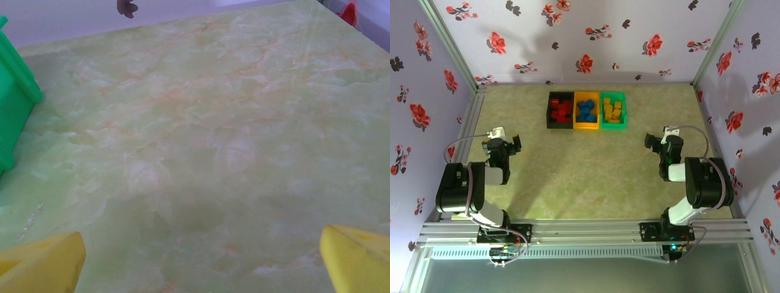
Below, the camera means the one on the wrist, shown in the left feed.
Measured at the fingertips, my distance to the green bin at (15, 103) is 9 inches.
